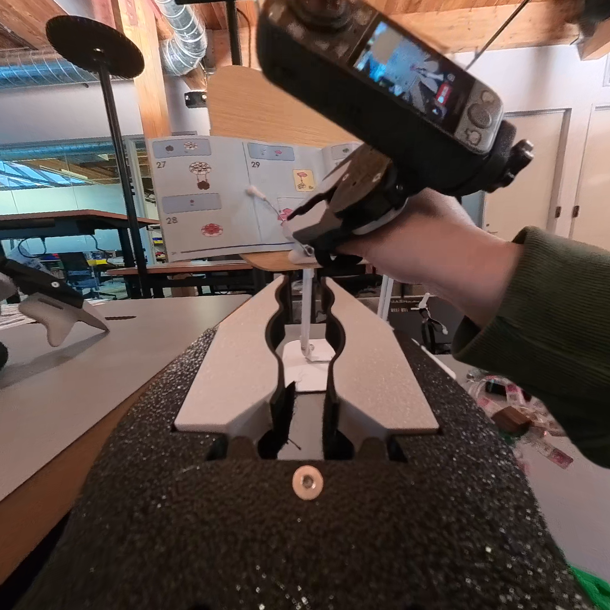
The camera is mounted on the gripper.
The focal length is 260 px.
the wooden book stand at 264,109 z-depth: 12 inches
deeper of the disc at 95,49 and the open instruction booklet at 211,198: the disc
the grey table at 99,363 depth: 9 inches
nearest pick (the point at 53,417, the point at 518,97): the point at 53,417
